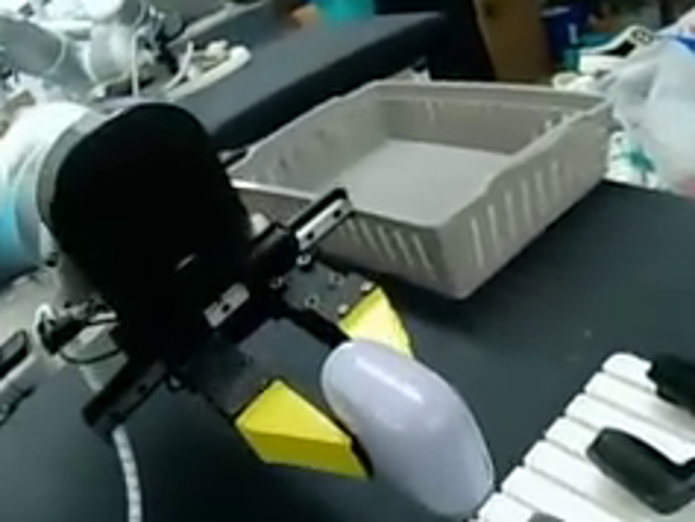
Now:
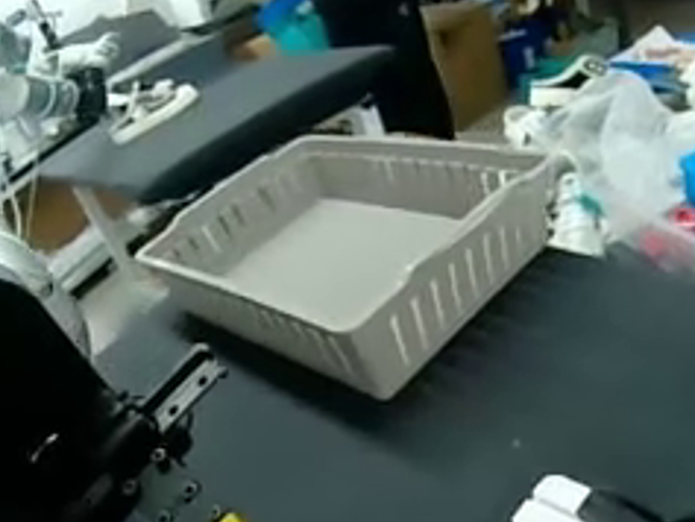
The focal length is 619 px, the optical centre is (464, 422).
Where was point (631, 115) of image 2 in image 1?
[677, 81]
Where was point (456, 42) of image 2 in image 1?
[501, 15]
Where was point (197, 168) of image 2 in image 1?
[256, 121]
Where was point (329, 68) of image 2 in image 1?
[385, 31]
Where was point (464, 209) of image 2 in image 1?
[529, 141]
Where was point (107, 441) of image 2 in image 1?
[252, 251]
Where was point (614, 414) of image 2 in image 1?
[672, 311]
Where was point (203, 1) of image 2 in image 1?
out of view
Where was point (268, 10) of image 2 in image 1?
out of view
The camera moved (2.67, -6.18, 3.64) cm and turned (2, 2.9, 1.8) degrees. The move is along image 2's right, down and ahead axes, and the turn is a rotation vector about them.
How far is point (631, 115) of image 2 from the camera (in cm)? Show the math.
Same point in image 1: (677, 81)
Lens distortion: too large to triangulate
Estimated depth: about 93.0 cm
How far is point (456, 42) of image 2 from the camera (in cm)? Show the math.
Same point in image 1: (501, 15)
Lens distortion: too large to triangulate
Estimated depth: about 243.3 cm
